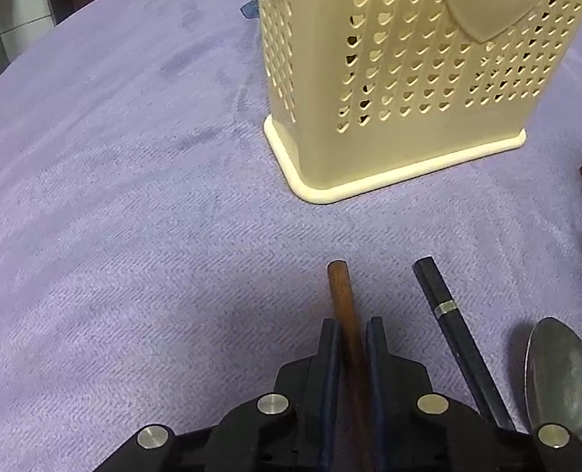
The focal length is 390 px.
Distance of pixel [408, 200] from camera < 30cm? Yes.
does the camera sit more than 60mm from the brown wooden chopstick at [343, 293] Yes.
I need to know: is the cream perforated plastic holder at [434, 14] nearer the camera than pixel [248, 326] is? Yes.
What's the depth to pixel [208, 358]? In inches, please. Around 5.0in.
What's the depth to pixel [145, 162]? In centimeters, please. Around 17.7cm.
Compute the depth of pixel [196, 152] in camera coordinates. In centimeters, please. Around 17.9cm.
